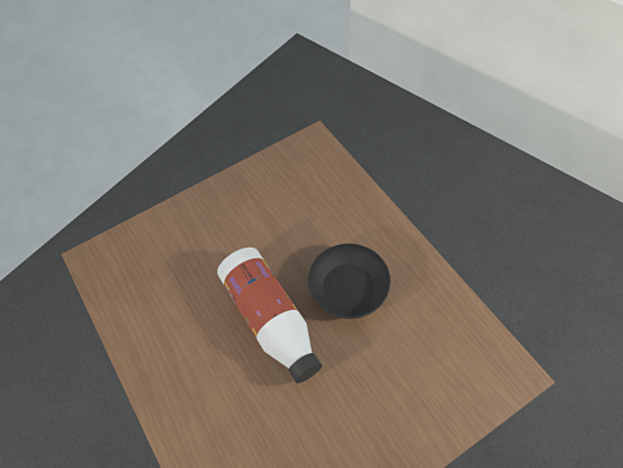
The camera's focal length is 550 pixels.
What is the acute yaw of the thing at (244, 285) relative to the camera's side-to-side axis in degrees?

58

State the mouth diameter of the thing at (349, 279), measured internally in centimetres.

8.3

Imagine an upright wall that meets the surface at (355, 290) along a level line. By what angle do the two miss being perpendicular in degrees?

0

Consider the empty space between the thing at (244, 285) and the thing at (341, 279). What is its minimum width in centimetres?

2.0

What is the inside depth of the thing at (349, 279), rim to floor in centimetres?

1.9

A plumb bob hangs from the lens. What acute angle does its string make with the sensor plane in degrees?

59

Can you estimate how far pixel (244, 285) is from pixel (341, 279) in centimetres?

10.8

